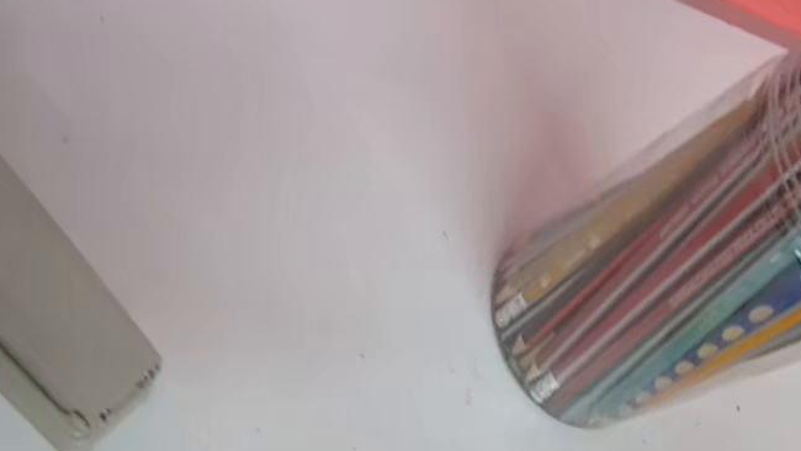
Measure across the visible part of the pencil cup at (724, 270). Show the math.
Actual size: about 7.6 cm
Edges: (648, 148), (782, 363)
Apparent size = sqrt((782 - 648)^2 + (363 - 148)^2) = 253 px
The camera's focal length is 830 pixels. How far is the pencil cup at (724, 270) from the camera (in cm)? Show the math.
Distance = focal length * actual size / apparent size = 830 * 7.6 / 253 = 24.9 cm
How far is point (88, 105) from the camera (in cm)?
26.7
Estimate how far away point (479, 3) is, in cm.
37.9
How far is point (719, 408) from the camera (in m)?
0.382
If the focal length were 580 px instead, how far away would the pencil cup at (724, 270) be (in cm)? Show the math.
Distance = focal length * actual size / apparent size = 580 * 7.6 / 253 = 17.4 cm
